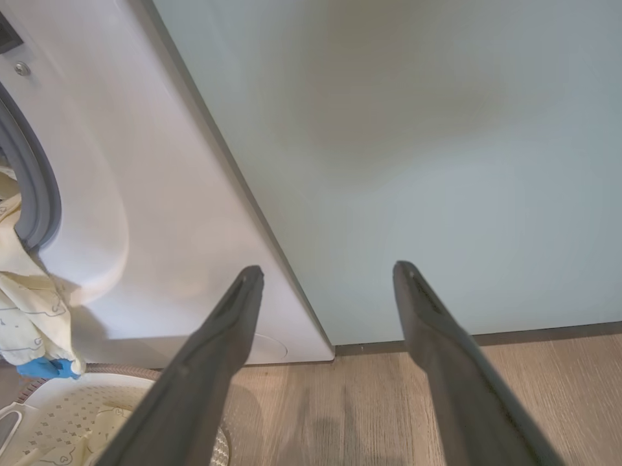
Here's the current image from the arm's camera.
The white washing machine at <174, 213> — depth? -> Approx. 25.9 centimeters.
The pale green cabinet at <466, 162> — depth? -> Approx. 20.4 centimeters.
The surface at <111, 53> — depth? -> Approx. 17.4 centimeters.
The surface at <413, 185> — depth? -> Approx. 22.0 centimeters.
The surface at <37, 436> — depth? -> Approx. 43.1 centimeters.
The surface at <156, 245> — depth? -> Approx. 29.1 centimeters.
